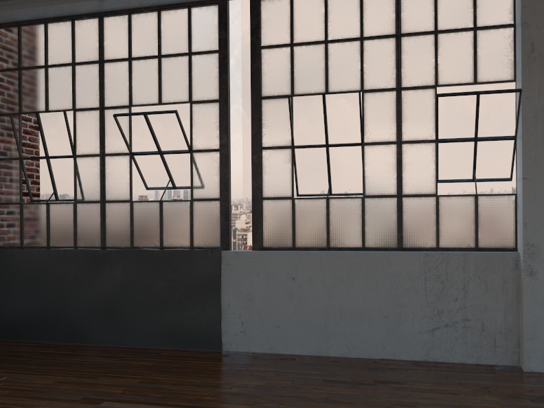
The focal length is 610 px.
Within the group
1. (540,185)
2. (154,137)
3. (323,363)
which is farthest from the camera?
(154,137)

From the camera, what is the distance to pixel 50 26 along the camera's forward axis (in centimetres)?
607

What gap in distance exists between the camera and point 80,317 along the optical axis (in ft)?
18.8

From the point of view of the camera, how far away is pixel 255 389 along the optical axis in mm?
4136

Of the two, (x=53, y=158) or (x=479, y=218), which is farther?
(x=53, y=158)

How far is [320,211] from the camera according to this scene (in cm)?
532

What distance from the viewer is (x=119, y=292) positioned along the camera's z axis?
562 centimetres

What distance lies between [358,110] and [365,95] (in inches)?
7.2

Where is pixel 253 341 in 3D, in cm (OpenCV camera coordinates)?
(-16, 120, 530)

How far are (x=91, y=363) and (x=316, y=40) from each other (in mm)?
3340

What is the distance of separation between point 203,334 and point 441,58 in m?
3.12

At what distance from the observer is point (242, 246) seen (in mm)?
33815

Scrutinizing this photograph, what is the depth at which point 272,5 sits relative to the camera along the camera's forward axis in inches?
216

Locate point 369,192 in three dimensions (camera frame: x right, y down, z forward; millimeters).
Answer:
(830, -96, 5215)

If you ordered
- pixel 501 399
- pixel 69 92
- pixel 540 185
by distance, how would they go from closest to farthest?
pixel 501 399
pixel 540 185
pixel 69 92

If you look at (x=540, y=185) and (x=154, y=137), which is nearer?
(x=540, y=185)

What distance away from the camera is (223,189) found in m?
5.52

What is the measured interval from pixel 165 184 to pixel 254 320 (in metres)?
1.67

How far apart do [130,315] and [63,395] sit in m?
1.61

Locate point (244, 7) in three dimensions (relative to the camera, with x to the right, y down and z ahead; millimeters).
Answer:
(-1546, -10863, 34123)

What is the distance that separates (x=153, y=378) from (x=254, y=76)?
8.97ft

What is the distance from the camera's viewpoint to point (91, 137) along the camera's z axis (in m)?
5.92

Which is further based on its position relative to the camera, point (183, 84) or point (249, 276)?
point (183, 84)
